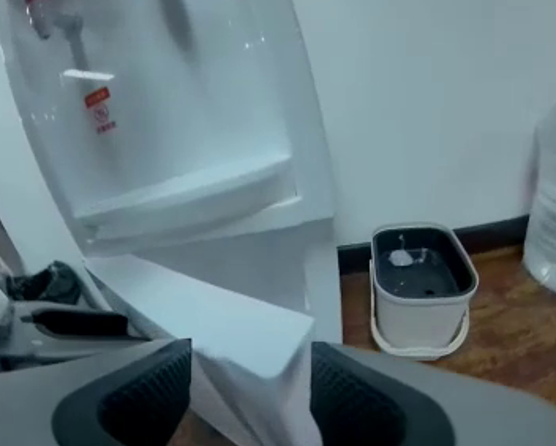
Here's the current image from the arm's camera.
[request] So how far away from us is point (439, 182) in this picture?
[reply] 53 cm.
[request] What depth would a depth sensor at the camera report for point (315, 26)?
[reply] 40 cm.
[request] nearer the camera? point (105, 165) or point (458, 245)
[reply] Point (105, 165).
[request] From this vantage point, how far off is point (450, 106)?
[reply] 46 cm.
